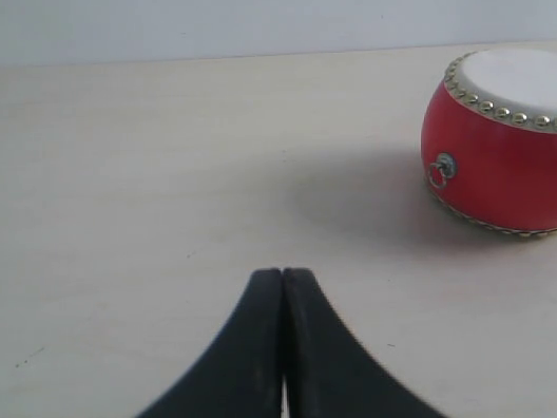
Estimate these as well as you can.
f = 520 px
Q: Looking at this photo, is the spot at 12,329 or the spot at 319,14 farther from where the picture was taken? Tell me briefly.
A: The more distant is the spot at 319,14.
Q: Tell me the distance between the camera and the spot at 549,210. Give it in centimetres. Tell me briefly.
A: Roughly 36.7cm from the viewpoint.
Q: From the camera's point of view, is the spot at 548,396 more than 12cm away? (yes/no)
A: yes
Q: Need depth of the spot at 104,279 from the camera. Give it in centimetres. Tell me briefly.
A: 36.1cm, roughly.
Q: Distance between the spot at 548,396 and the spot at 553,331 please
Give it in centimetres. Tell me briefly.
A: It's about 4.7cm.
